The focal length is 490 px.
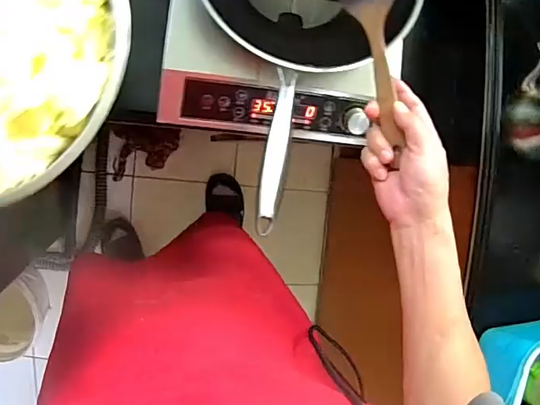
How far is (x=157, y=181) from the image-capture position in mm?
1399

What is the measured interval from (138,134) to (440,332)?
1.13m

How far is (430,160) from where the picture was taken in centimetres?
46.3

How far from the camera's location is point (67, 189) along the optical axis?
4.234ft

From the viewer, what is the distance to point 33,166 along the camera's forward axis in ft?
1.06

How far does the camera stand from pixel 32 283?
121.2 centimetres

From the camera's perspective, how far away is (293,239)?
150.9cm

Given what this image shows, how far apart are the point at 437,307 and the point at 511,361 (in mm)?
316

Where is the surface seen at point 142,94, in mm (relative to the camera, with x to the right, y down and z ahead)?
(-226, -190, 826)

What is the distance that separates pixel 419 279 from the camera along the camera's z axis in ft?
1.51

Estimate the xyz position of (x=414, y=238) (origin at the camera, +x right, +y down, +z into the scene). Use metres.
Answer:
(0.143, 0.037, 0.466)

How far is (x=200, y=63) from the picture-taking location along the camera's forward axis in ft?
2.13

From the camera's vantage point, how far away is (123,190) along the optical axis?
1.38 m

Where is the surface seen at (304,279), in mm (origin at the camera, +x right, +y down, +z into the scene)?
(110, 245, 1533)
